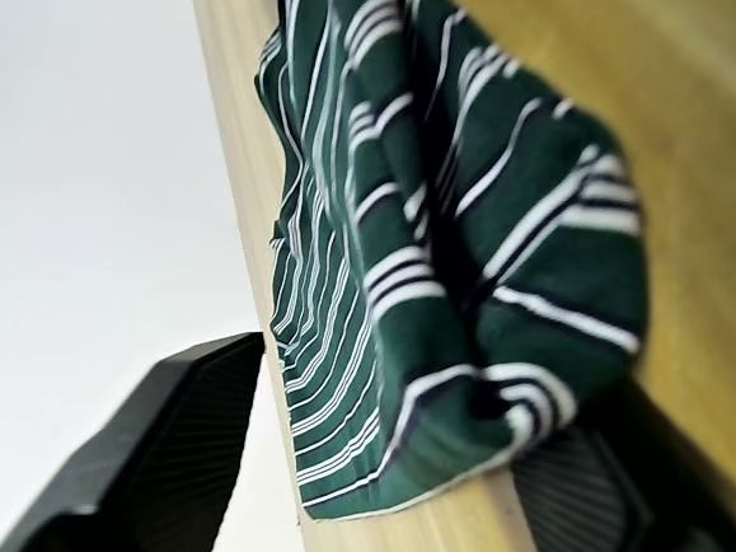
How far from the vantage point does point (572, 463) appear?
60mm

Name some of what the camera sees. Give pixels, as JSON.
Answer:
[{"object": "T-shirt", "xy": [458, 229]}]

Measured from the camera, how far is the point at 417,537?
0.17 meters

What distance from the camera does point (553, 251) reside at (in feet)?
0.25

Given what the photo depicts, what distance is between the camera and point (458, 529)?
0.14 meters

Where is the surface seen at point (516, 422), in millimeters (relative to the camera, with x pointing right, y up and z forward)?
(27, -26, 67)

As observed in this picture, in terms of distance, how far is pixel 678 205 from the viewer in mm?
64

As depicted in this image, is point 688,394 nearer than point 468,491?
Yes

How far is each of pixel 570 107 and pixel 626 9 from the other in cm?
1.6

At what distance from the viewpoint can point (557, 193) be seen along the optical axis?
0.252 ft

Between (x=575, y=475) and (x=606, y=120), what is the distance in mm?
62

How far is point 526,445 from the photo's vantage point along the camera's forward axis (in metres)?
0.06

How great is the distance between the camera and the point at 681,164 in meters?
0.06

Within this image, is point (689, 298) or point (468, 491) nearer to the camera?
point (689, 298)

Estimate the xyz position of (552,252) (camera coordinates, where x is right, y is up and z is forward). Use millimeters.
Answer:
(36, 4, 76)

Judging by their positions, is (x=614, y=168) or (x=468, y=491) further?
(x=468, y=491)

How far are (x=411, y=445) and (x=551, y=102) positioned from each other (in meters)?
0.07
